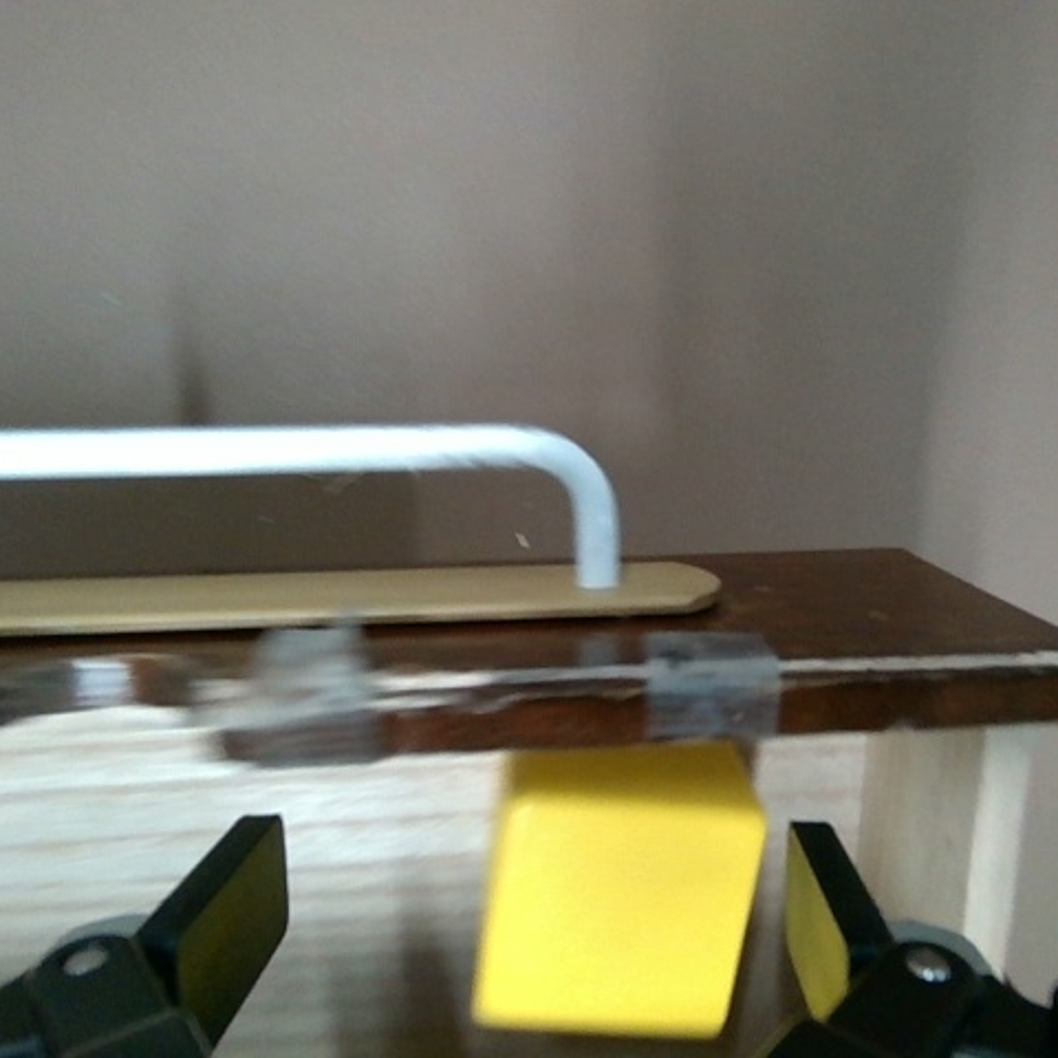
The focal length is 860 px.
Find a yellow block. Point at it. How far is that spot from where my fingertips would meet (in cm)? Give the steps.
Where the fingertips would meet: at (544, 843), depth ≈ 16.4 cm
Yellow block: at (618, 918), depth ≈ 16.6 cm
Ahead = object depth − fingertip depth = 16.6 − 16.4 = 0.2 cm
Right of the fingertips ≈ 1.4 cm
Down from the fingertips ≈ 1.6 cm
Straight-line distance = √(ahead² + right² + down²) = √(0.2² + 1.4² + 1.6²) = 2.1 cm
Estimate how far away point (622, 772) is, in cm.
17.1
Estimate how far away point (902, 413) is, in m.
0.32
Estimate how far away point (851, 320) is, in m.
0.31
